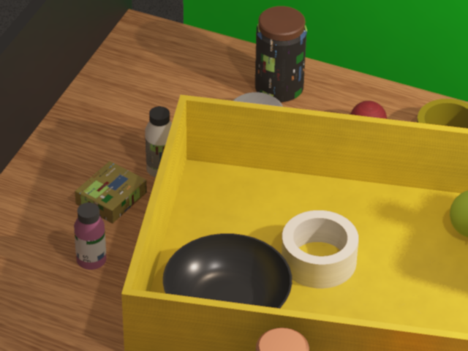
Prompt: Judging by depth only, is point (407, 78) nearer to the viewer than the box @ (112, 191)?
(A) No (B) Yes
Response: (A) No

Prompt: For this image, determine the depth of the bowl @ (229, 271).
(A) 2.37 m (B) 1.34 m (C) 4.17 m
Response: (A) 2.37 m

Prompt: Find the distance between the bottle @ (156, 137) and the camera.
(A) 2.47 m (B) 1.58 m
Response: (A) 2.47 m

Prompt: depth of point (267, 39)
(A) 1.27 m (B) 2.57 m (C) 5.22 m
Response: (B) 2.57 m

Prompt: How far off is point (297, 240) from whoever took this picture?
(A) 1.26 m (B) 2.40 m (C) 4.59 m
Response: (B) 2.40 m

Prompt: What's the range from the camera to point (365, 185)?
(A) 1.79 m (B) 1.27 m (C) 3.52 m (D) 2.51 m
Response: (D) 2.51 m

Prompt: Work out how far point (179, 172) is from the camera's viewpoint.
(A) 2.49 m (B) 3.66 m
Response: (A) 2.49 m

